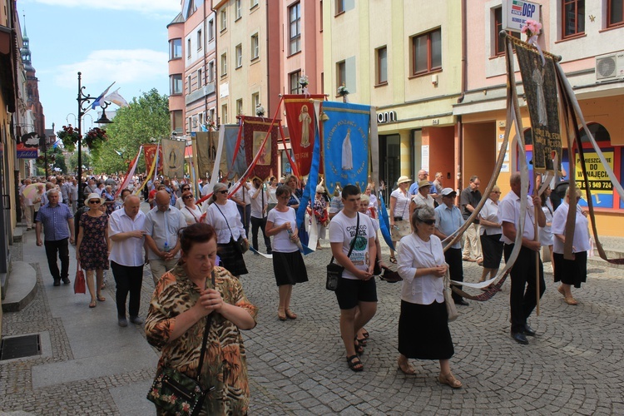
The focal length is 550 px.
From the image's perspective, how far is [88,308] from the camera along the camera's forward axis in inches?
319

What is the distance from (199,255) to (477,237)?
31.1 ft

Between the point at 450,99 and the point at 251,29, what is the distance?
17.8m

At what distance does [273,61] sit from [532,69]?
27.0 m

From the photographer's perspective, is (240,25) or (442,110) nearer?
(442,110)

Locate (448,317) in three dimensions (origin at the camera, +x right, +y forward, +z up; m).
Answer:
(1.23, 4.95, -0.99)

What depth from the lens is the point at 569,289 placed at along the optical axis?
7.68 m

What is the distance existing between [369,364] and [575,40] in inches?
475

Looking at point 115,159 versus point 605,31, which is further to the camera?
point 115,159

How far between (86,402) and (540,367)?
4.17 metres

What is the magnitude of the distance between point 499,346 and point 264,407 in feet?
9.02

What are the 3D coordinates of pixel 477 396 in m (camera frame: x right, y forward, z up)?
(1.40, 4.64, -1.60)

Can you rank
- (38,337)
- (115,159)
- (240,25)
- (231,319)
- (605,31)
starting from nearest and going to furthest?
(231,319), (38,337), (605,31), (240,25), (115,159)

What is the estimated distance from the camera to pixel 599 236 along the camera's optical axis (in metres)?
13.8

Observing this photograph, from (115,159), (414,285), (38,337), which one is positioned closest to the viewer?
(414,285)

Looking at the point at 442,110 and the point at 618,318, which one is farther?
the point at 442,110

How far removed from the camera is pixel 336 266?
5.49m

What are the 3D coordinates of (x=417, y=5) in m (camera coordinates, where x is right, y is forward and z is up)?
(3.71, 19.34, 7.14)

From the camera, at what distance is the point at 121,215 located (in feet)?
23.8

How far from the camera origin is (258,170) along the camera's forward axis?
12055 mm

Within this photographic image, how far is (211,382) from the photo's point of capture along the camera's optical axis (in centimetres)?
281

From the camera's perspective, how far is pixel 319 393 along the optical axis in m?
4.80

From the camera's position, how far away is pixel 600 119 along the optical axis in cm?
1373
